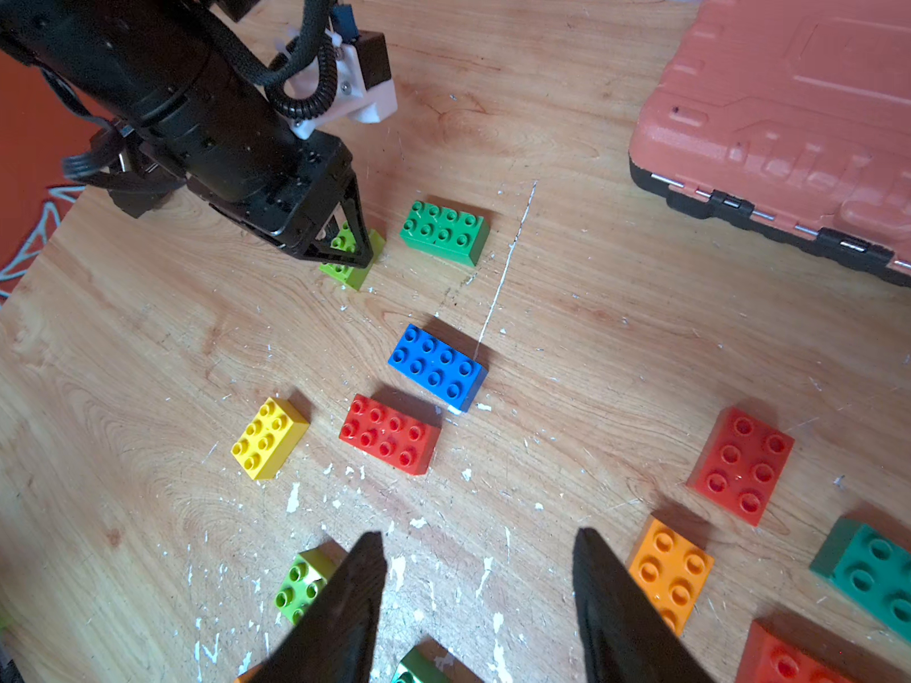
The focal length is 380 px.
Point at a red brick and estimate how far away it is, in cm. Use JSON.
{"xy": [387, 435], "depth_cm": 26.0}
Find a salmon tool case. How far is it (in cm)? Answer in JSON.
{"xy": [863, 118], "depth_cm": 19.8}
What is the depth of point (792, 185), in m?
0.205
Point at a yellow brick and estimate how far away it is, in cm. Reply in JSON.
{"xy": [270, 438], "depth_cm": 28.5}
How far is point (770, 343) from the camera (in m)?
0.232
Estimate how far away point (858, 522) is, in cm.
18.7
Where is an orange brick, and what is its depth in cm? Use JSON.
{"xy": [669, 569], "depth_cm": 19.8}
